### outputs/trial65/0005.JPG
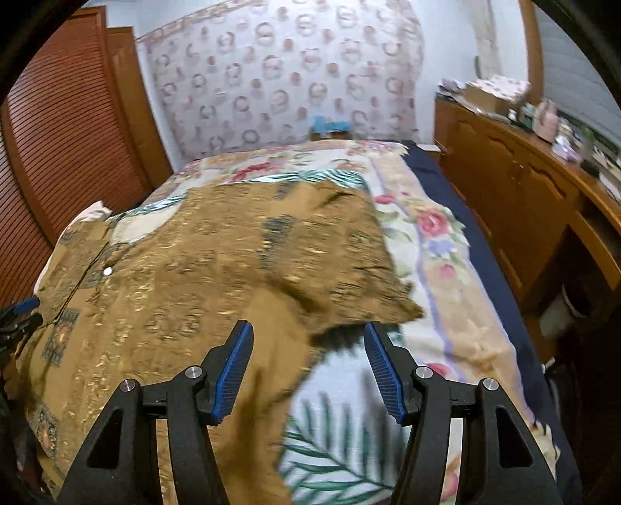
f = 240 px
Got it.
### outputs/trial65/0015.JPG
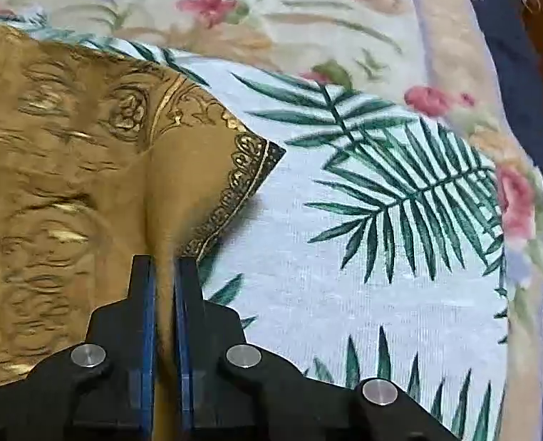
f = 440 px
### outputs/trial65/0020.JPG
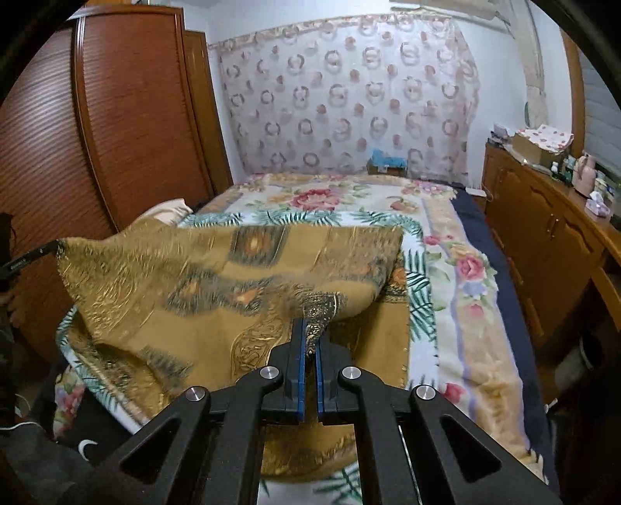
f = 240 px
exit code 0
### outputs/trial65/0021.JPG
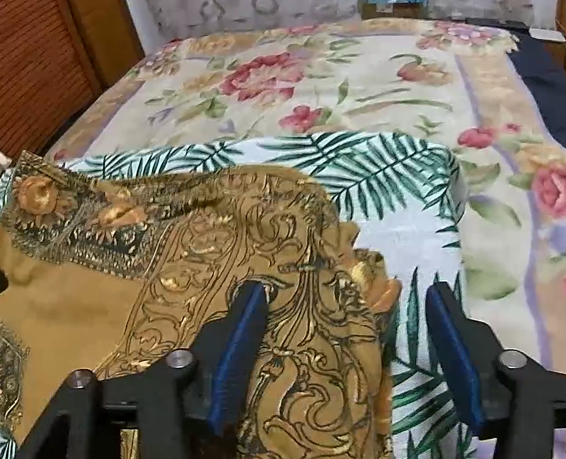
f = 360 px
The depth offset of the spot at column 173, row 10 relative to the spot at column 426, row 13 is 0.45 metres.
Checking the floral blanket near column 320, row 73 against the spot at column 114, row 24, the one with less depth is the floral blanket near column 320, row 73.
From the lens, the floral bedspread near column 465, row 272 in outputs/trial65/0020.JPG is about 0.70 metres away.
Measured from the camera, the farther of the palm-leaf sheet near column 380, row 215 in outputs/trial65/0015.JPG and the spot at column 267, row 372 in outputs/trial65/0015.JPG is the palm-leaf sheet near column 380, row 215 in outputs/trial65/0015.JPG.
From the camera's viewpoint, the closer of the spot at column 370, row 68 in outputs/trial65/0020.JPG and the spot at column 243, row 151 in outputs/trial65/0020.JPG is the spot at column 370, row 68 in outputs/trial65/0020.JPG.
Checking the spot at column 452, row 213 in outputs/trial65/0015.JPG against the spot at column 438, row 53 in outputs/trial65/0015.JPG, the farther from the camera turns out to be the spot at column 438, row 53 in outputs/trial65/0015.JPG.
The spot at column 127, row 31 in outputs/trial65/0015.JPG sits 0.64 metres from the camera.
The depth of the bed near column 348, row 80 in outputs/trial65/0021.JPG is 0.86 metres.
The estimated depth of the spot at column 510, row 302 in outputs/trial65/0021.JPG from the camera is 0.43 metres.
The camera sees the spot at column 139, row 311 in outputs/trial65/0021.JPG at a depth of 0.17 metres.
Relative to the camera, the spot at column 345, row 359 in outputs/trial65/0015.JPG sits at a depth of 0.19 metres.
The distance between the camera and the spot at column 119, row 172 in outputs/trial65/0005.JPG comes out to 0.90 metres.
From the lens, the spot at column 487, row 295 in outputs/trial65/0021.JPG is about 0.45 metres away.
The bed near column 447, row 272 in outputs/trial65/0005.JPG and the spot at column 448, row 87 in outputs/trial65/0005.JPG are 1.57 metres apart.
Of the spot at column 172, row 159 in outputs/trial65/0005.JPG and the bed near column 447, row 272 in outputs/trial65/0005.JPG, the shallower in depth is the bed near column 447, row 272 in outputs/trial65/0005.JPG.
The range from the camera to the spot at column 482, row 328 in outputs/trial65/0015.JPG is 0.21 metres.
